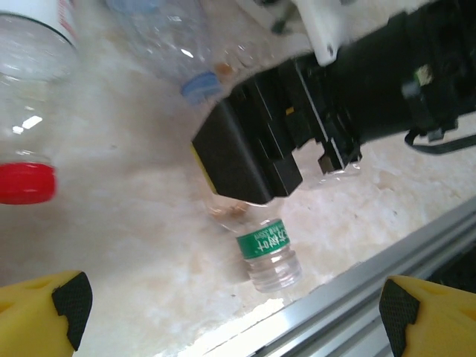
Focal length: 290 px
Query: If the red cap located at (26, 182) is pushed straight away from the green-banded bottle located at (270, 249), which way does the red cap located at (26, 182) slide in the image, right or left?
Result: left
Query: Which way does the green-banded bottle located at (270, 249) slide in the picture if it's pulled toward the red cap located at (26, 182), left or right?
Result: left
